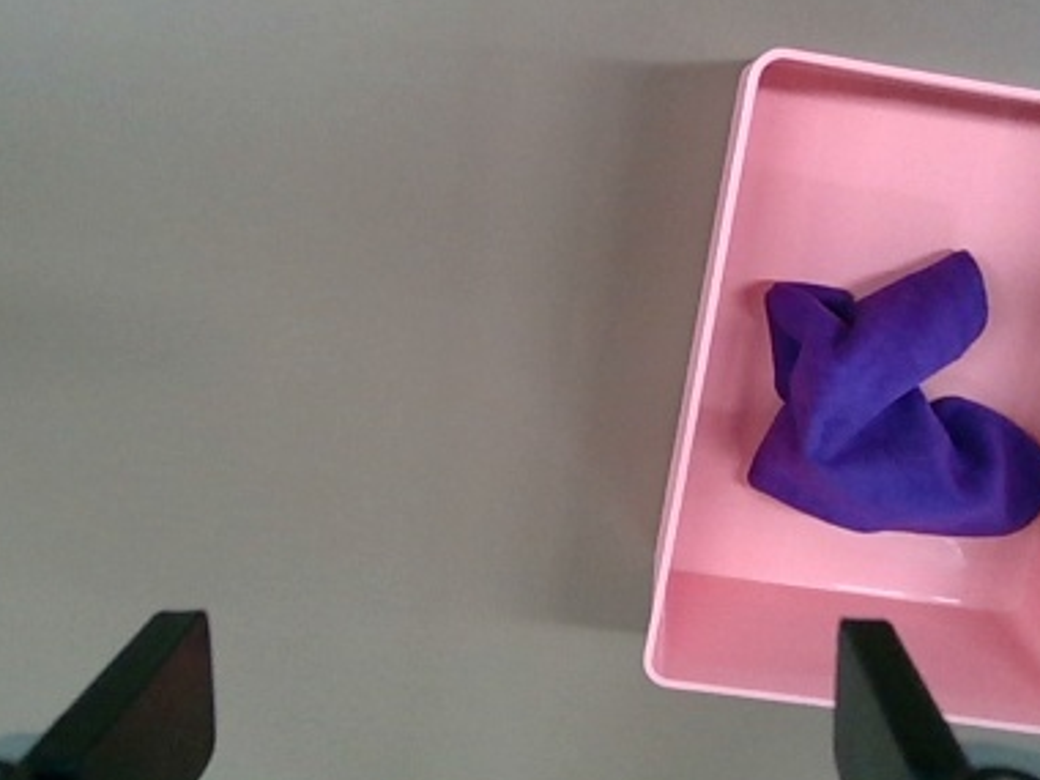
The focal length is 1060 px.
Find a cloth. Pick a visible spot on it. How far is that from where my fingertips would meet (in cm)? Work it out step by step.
Where the fingertips would meet: at (536, 641), depth ≈ 16.4 cm
Cloth: at (896, 420), depth ≈ 56.4 cm
Forward = object depth - fingertip depth = 56.4 - 16.4 = 40.0 cm
Right of the fingertips ≈ 16.5 cm
Down from the fingertips ≈ 2.8 cm
Total distance = √(forward² + right² + down²) = √(40.0² + 16.5² + 2.8²) = 43.4 cm
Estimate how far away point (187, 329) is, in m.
0.595
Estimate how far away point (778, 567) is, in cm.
63.2
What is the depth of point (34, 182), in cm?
57.6
